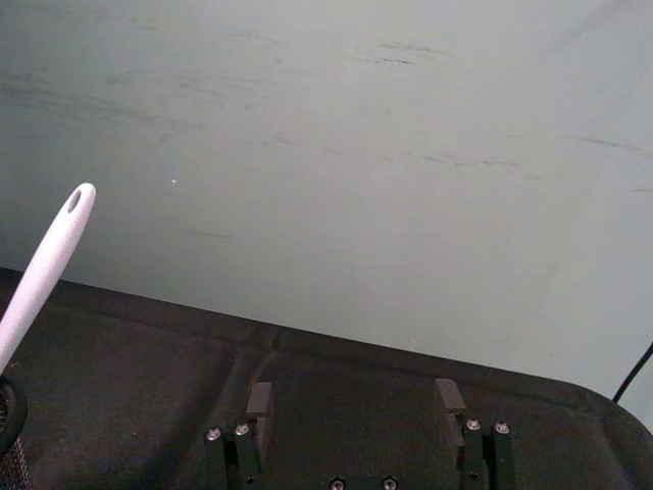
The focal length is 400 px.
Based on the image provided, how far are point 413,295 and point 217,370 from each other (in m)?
0.43

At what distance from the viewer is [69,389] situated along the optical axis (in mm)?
312

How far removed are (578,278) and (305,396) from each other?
52.5 cm

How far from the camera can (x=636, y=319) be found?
2.118ft

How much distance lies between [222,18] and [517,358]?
740 millimetres

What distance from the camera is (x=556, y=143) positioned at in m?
0.57

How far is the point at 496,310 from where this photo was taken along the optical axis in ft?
2.24

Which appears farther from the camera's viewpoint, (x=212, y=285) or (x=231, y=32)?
(x=212, y=285)

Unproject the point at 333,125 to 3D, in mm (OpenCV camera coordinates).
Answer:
(11, -184, 613)

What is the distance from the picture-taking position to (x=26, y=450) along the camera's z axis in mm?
268

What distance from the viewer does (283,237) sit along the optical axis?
0.70 metres

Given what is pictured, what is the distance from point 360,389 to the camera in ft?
1.11

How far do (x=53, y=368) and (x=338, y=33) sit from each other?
525 mm

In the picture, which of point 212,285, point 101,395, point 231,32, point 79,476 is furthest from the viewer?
point 212,285

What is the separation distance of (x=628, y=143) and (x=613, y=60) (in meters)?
0.11

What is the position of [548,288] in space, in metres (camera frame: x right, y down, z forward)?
(0.362, 0.069, 0.651)

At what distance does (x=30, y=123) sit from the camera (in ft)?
2.31

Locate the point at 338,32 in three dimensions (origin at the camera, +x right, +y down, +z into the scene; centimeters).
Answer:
(1.7, -30.2, 56.4)

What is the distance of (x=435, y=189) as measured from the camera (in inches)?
24.49

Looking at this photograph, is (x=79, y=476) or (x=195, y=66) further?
(x=195, y=66)

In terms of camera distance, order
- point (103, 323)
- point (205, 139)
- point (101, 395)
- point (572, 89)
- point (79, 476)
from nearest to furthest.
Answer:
1. point (79, 476)
2. point (101, 395)
3. point (103, 323)
4. point (572, 89)
5. point (205, 139)

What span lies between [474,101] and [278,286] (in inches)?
17.47

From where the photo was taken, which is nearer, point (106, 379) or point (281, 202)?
point (106, 379)
